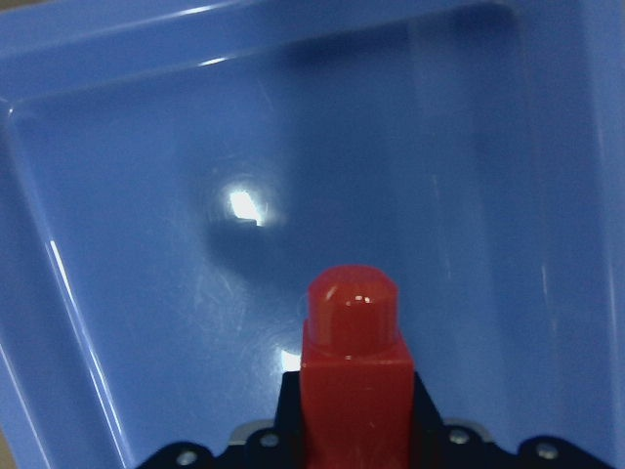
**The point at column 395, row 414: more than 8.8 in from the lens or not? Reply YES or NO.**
NO

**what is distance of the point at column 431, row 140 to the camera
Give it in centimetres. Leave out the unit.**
17.1

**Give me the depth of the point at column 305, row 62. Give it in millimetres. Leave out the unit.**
162

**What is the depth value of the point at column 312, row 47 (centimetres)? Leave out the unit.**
16.0

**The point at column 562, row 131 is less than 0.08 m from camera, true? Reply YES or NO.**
NO

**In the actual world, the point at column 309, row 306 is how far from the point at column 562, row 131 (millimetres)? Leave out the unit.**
114

